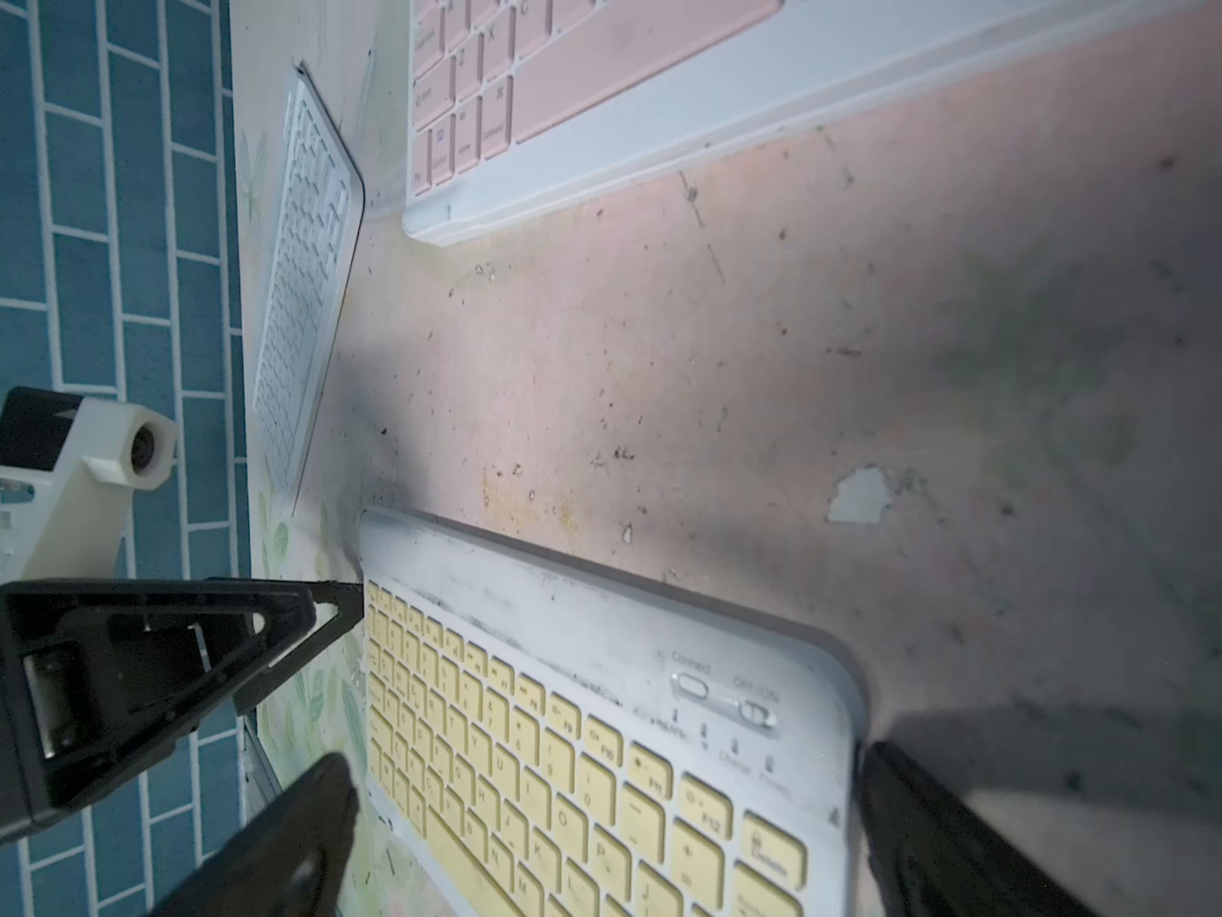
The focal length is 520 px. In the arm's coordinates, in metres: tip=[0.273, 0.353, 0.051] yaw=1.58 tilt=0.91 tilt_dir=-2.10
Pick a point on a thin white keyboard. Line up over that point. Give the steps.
Thin white keyboard: pixel (319, 221)
Spot straight below the gripper: (695, 715)
Error right in the image ≈ -0.276 m
Error up in the image ≈ 0.182 m
Image right, in the arm's axes = (cos(yaw), sin(yaw)) = (cos(1.58), sin(1.58)) = (-0.009, 1.000)
Image up, in the arm's axes = (-sin(yaw), cos(yaw)) = (-1.000, -0.009)
Move = error right × image right + error up × image up = -0.276 × (-0.009, 1.000) + 0.182 × (-1.000, -0.009) = (-0.180, -0.278) m
Target = tip + move = (0.273, 0.353) + (-0.180, -0.278) = (0.093, 0.075) m
Length of the move = √((-0.180)² + (-0.278)²) = 0.331 m
Lined up to begin with (within 0.02 m)? 0.331 ≥ 0.02, so no
